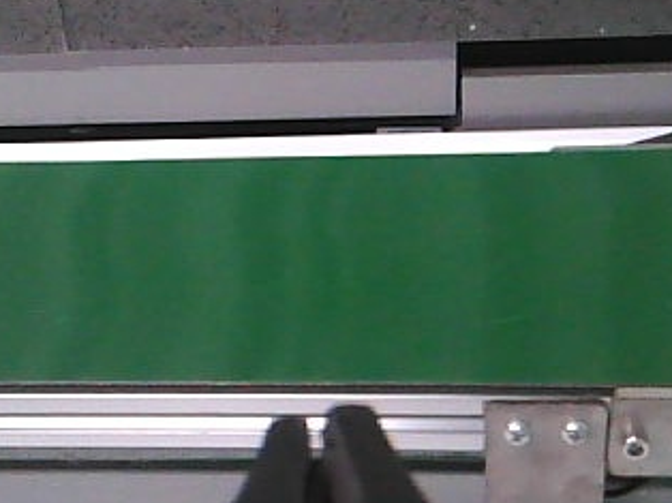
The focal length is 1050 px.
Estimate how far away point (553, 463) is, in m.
0.298
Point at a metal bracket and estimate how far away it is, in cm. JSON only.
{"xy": [544, 444], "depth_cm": 29.5}
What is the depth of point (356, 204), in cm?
39.0
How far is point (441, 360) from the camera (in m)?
0.305
